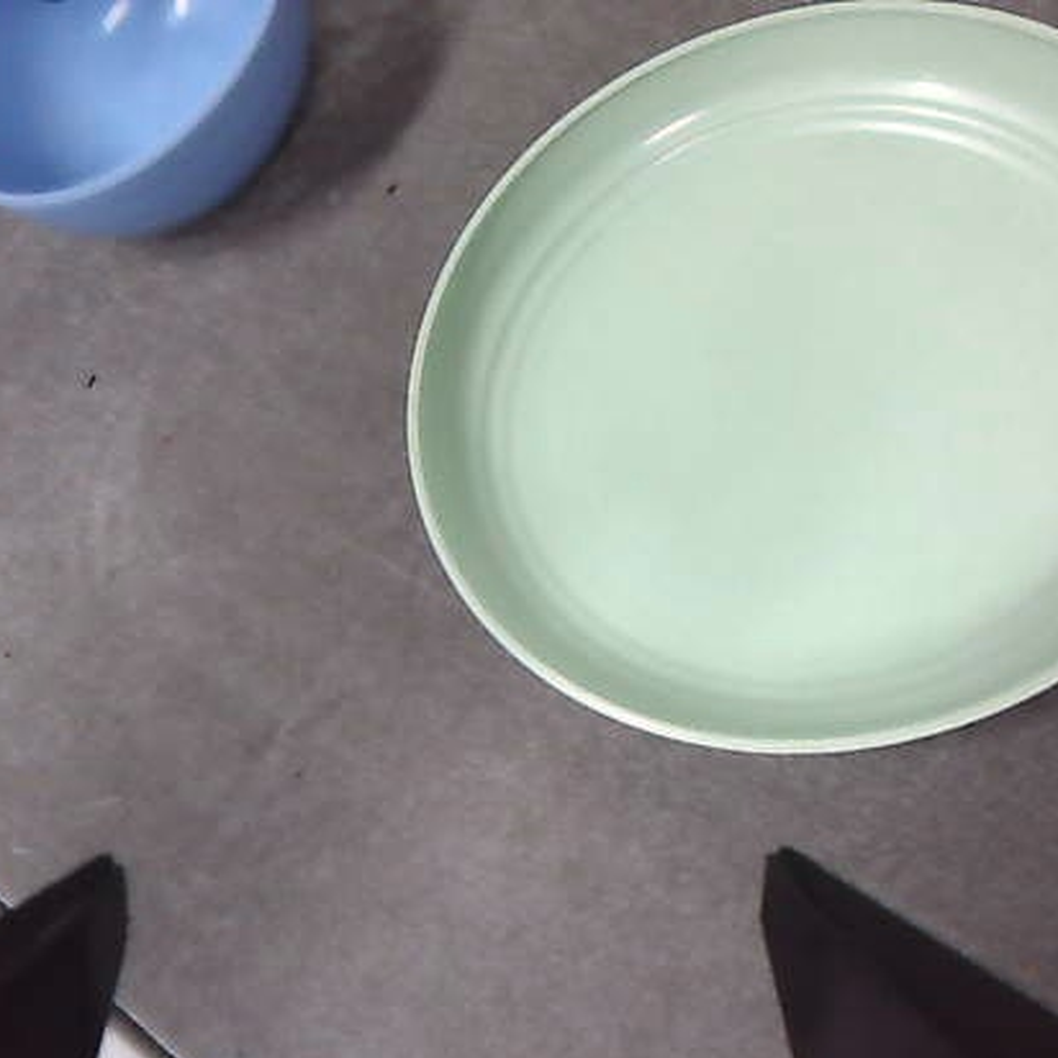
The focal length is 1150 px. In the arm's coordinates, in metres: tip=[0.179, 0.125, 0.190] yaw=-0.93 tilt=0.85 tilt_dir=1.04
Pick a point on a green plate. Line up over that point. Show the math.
Green plate: pixel (825, 409)
Where the gripper would land: (741, 1002)
Gap right in the picture ≈ 0.037 m
Gap up in the picture ≈ 0.145 m
Picture right, in the arm's axes = (cos(yaw), sin(yaw)) = (cos(-0.93), sin(-0.93)) = (0.598, -0.802)
Picture up, in the arm's axes = (-sin(yaw), cos(yaw)) = (0.802, 0.598)
Move = gap right * picture right + gap up * picture up = 0.037 * (0.598, -0.802) + 0.145 * (0.802, 0.598) = (0.138, 0.057) m
New position = tip + move = (0.179, 0.125) + (0.138, 0.057) = (0.317, 0.182) m
Distance to move = sqrt(0.138^2 + 0.057^2) = 0.149 m
Already lined up (within 0.02 m)? 0.149 >= 0.02, so no
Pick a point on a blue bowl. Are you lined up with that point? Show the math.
Blue bowl: pixel (96, 116)
Where the gripper would land: (741, 1002)
Gap right in the picture ≈ -0.198 m
Gap up in the picture ≈ 0.308 m
Picture right, in the arm's axes = (cos(yaw), sin(yaw)) = (cos(-0.93), sin(-0.93)) = (0.598, -0.802)
Picture up, in the arm's axes = (-sin(yaw), cos(yaw)) = (0.802, 0.598)
Move = gap right * picture right + gap up * picture up = -0.198 * (0.598, -0.802) + 0.308 * (0.802, 0.598) = (0.129, 0.343) m
New position = tip + move = (0.179, 0.125) + (0.129, 0.343) = (0.308, 0.468) m
Distance to move = sqrt(0.129^2 + 0.343^2) = 0.366 m
Lined up (within 0.02 m)? 0.366 >= 0.02, so no
